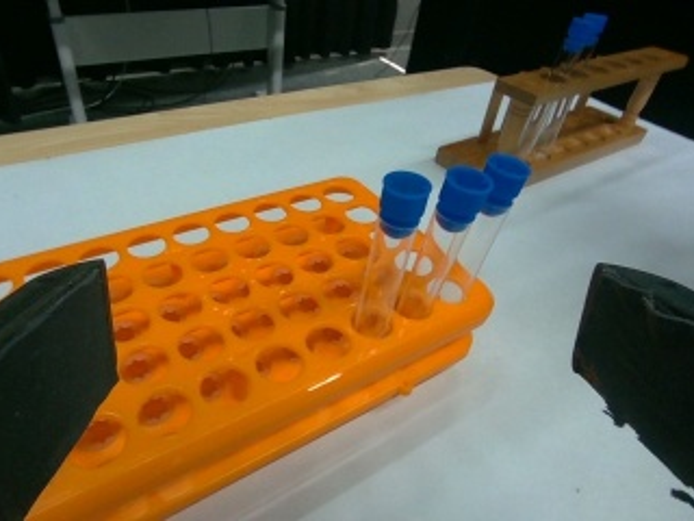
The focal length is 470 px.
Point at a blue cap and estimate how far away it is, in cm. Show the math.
Pixel: (467, 183)
Opposite edges: (452, 231), (473, 168)
Apparent span = √((473 - 452)² + (231 - 168)²) = 66 px
Real span ≈ 2.3 cm
Distance = focal length · real span / apparent span = 470 · 2.3 / 66 = 16.4 cm
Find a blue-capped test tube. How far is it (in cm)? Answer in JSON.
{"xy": [508, 170], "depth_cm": 17.2}
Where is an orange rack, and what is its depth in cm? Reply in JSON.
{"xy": [250, 370], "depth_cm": 17.6}
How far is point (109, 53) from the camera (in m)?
1.565
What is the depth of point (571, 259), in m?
0.325
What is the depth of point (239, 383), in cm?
17.4
